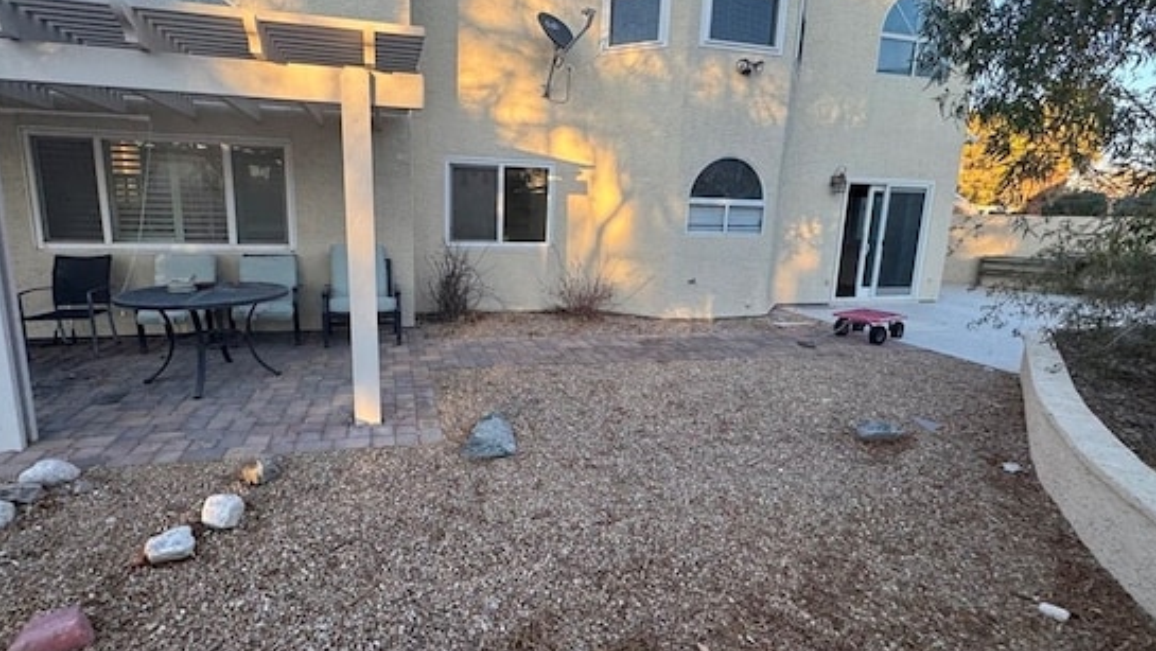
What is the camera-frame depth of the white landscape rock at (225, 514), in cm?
293.9
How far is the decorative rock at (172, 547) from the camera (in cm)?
263.9
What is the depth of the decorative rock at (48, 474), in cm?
327.5
